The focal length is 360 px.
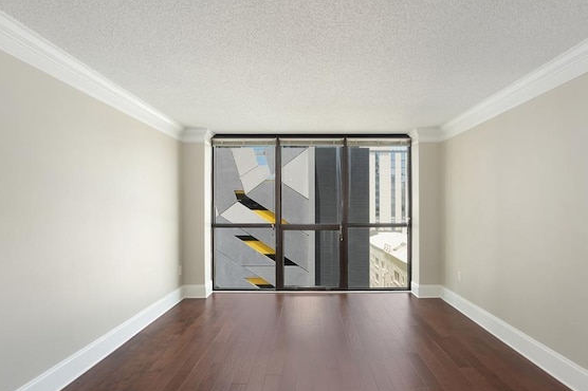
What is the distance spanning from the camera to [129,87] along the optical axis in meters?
3.41

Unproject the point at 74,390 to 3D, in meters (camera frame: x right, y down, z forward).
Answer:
(-1.63, 1.45, 2.69)

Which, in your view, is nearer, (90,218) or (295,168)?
(90,218)

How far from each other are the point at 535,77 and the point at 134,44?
10.4ft

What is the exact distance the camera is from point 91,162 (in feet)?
10.4

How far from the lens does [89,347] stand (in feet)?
10.1

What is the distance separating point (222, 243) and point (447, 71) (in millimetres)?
4074

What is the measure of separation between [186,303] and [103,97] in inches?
115

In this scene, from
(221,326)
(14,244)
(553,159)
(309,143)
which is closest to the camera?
(14,244)

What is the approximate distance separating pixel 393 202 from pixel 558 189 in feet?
9.66

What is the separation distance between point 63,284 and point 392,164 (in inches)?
179

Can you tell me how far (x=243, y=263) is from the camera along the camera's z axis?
5659 mm

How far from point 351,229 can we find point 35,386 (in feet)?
13.8

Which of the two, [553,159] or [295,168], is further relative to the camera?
[295,168]

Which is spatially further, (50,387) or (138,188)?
(138,188)

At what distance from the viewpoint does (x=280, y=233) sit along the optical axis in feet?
18.4

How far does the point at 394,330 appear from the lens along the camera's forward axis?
380 centimetres

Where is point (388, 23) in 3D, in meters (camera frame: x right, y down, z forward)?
(0.58, -1.05, 2.18)

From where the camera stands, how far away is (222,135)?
5592 millimetres

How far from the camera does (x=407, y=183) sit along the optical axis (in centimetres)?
562

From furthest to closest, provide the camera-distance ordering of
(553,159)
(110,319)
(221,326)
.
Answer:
(221,326), (110,319), (553,159)

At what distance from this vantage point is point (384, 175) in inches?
223

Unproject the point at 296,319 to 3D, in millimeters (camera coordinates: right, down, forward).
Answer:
(36, 1481, 4206)
